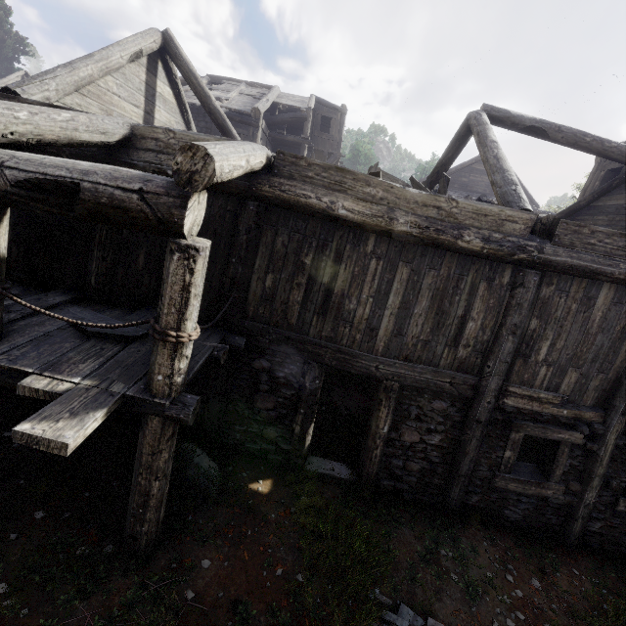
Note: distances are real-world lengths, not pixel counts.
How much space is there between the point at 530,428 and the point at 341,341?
12.7 ft

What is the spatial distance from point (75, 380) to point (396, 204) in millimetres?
5001

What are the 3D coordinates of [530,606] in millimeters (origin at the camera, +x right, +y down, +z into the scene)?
(3428, 4629, 4930)

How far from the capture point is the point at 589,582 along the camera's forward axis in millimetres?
5637

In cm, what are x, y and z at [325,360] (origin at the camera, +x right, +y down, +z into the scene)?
(22, 86, 570)

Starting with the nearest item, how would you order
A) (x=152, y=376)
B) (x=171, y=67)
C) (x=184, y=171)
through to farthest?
(x=184, y=171) → (x=152, y=376) → (x=171, y=67)

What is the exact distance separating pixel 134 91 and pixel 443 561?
12.7 metres

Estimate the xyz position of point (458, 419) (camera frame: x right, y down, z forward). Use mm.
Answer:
(2710, 1980, 5840)

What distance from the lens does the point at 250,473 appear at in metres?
5.87

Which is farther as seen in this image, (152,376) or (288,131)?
(288,131)

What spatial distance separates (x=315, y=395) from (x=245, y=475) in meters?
1.94

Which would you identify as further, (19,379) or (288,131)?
(288,131)

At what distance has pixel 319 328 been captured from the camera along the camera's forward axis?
221 inches

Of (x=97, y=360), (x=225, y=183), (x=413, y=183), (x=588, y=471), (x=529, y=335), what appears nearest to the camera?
(x=97, y=360)

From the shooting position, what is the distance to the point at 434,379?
5.66 m

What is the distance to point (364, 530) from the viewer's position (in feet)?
17.7

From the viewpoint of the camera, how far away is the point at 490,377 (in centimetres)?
552

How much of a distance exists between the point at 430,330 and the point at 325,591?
13.8 ft

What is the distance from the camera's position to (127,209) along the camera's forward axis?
3031mm

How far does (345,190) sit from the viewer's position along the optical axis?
5.08m

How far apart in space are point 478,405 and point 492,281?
223cm

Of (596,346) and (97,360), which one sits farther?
(596,346)

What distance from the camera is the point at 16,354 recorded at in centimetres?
367
